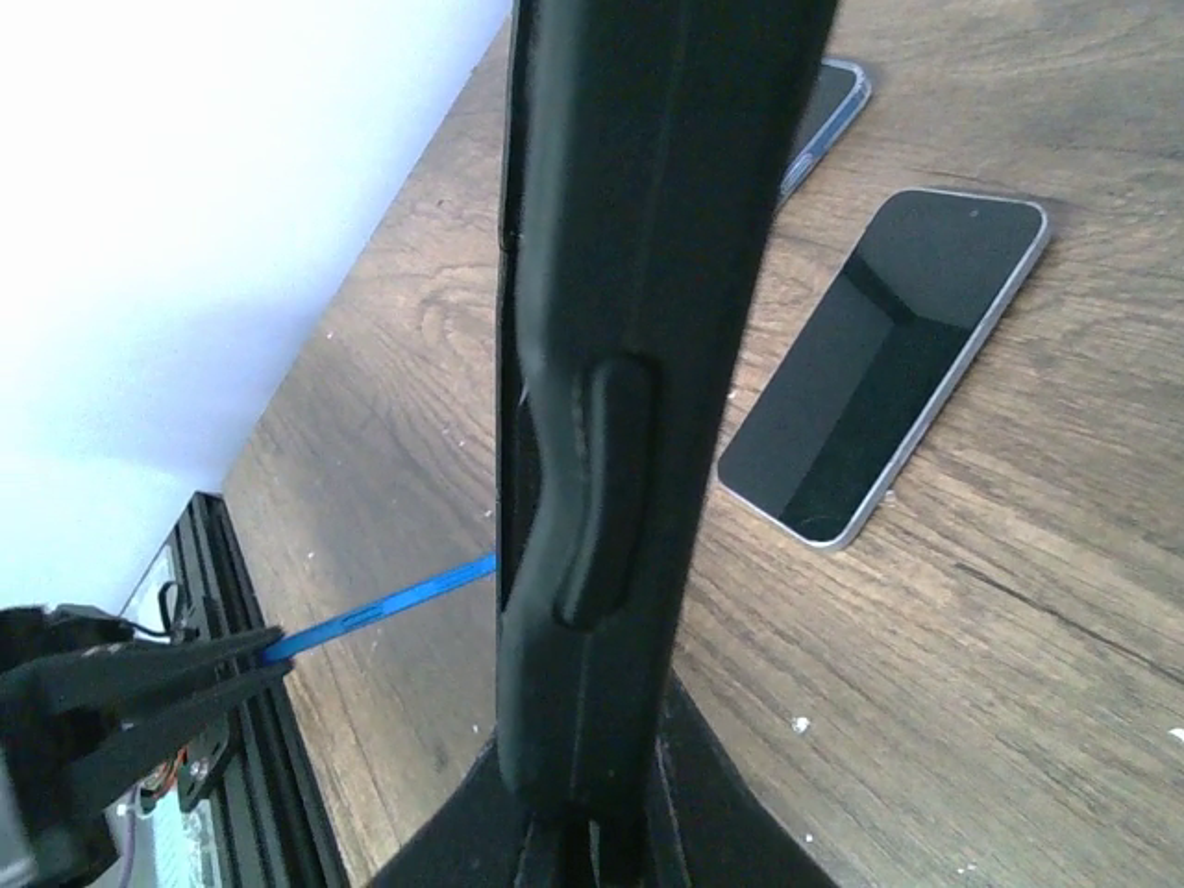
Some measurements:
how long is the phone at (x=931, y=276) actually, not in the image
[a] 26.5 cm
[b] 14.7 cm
[b] 14.7 cm
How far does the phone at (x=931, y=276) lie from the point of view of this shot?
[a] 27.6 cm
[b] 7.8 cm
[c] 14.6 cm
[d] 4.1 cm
[a] 27.6 cm
